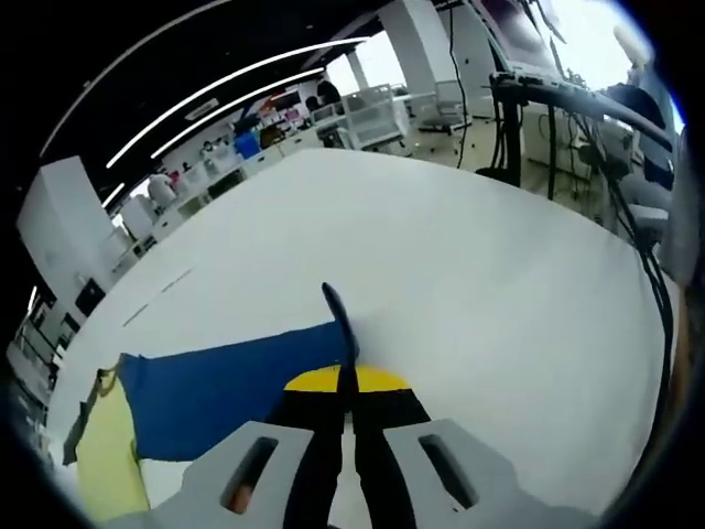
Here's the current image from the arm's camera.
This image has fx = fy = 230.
**Judging by depth only, is the spot at (342, 137) nearer to the viewer than the spot at (176, 303)? Answer yes or no.**
no

**Judging by depth only, is the spot at (497, 190) nearer to the viewer than the spot at (214, 435)? Answer yes or no.**
no

**Judging by depth only, is the spot at (317, 250) nearer to the viewer than the spot at (396, 130)? Answer yes or no.**
yes

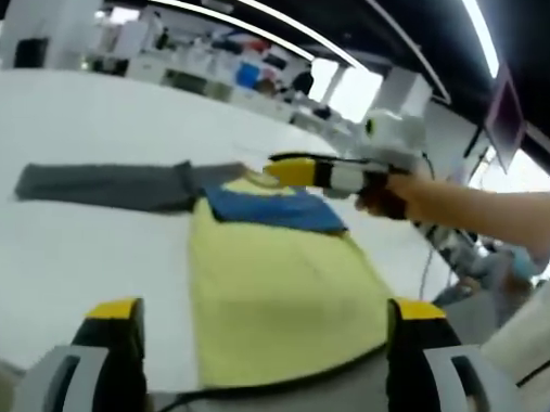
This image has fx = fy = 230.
**Judging by depth only, is the spot at (186, 376) nearer to the viewer than the spot at (221, 343)? Answer yes or no.**
yes

**Judging by depth only, is the spot at (334, 359) nearer to the viewer than the spot at (221, 390)? Answer yes or no.**
no

**Judging by depth only, is the spot at (269, 329) nearer to the viewer than the spot at (455, 170)? Answer yes or no.**
yes

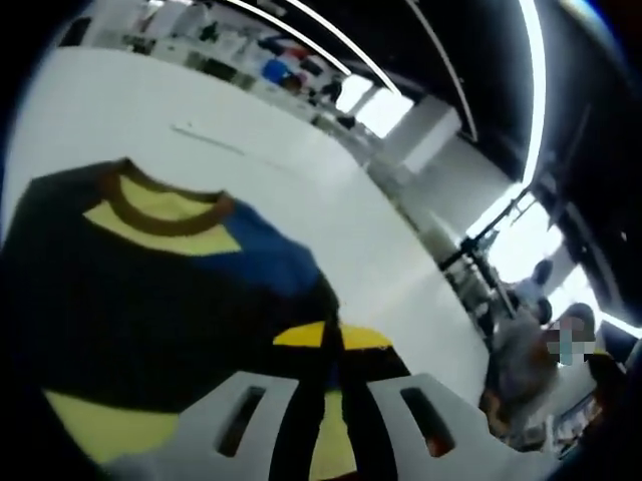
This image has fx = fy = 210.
**Judging by depth only, is the spot at (231, 65) nearer to the viewer than the spot at (247, 117)? Answer yes or no.**
no

**Judging by depth only, is the spot at (293, 227) nearer to the viewer than the spot at (436, 155)? Answer yes or no.**
yes

**Judging by depth only, is the spot at (486, 268) nearer to the viewer than the spot at (344, 237)? Answer yes or no.**
no

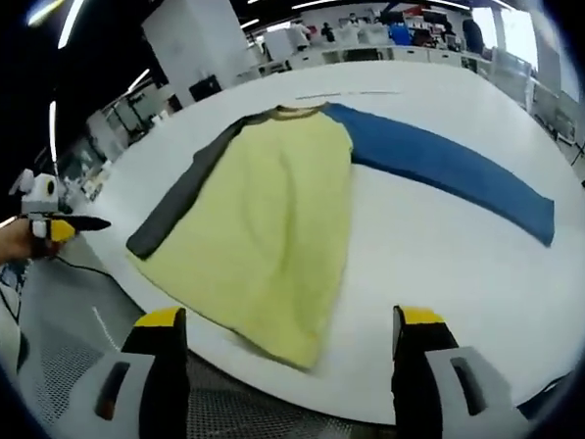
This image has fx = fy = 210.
**Judging by depth only, is the spot at (184, 113) nearer to the viewer than the spot at (210, 263)? Answer yes or no.**
no

**Judging by depth only, is the spot at (389, 149) nearer to the viewer than the spot at (361, 254)? Answer yes or no.**
no

**Judging by depth only, is the spot at (307, 58) nearer to the viewer than the spot at (166, 249)? Answer yes or no.**
no

